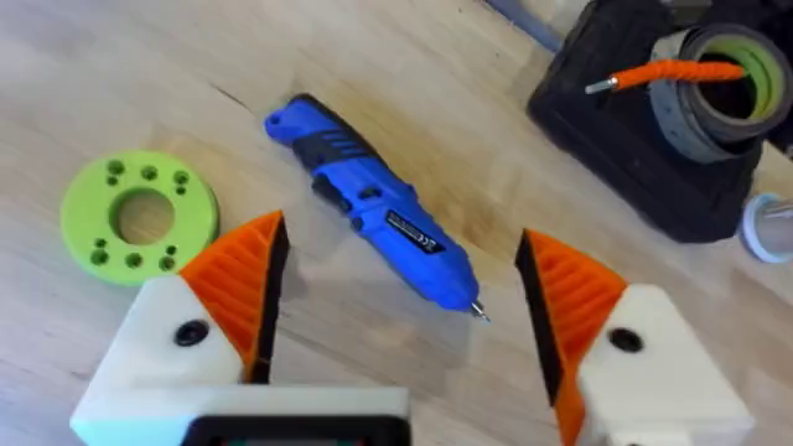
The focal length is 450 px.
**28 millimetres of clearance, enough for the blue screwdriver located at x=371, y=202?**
no

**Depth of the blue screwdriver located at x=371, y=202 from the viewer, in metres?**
about 0.327 metres

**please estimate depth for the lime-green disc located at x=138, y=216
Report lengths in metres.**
about 0.308 metres

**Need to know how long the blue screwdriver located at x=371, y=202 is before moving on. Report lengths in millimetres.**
about 220 millimetres

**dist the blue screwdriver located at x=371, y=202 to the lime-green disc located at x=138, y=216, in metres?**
about 0.158 metres

